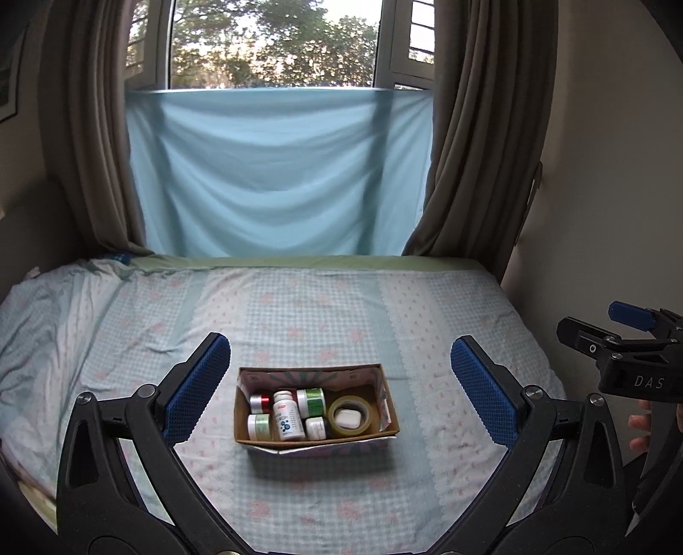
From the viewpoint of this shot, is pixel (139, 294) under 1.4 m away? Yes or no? Yes.
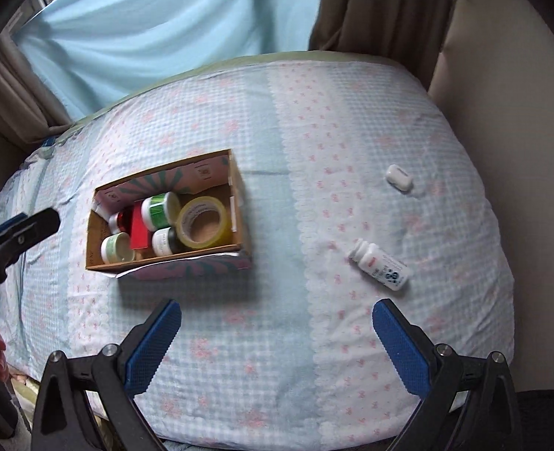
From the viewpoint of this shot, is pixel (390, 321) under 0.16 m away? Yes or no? Yes.
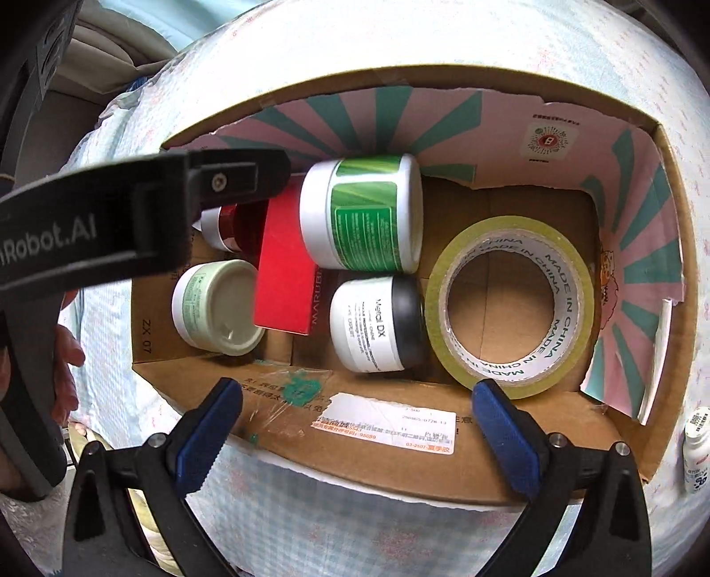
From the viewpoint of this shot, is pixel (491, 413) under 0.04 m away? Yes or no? No.
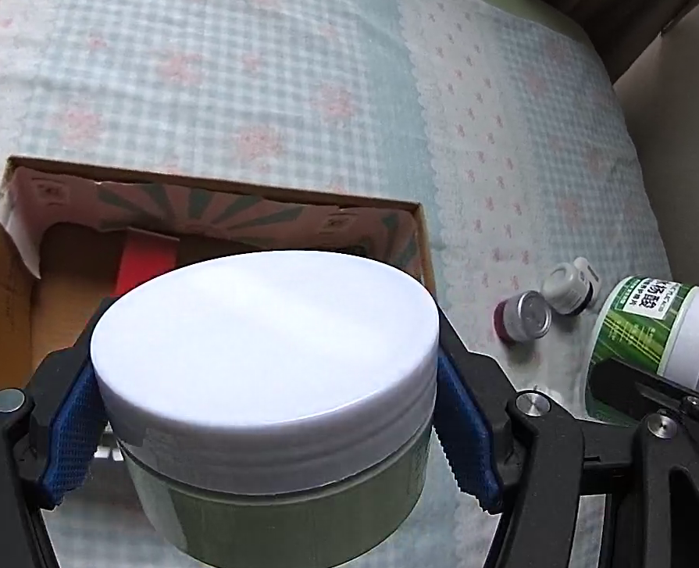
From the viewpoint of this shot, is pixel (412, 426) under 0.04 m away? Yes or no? No.
